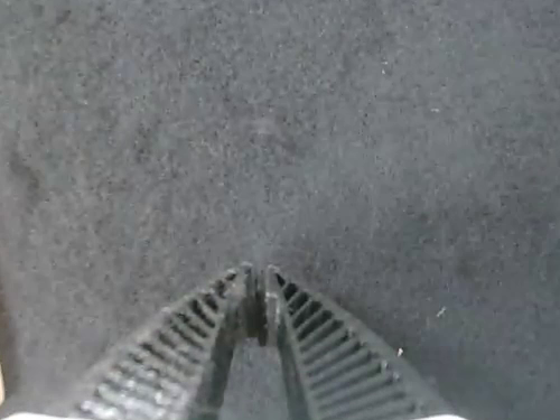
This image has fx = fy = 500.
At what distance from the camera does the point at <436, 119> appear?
~0.136 metres

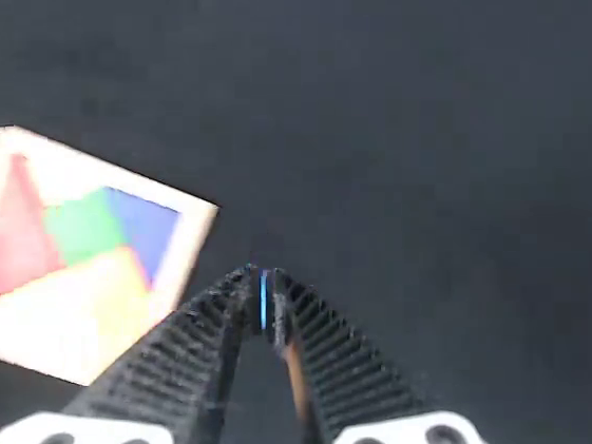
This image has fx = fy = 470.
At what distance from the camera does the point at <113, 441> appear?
~0.073 metres

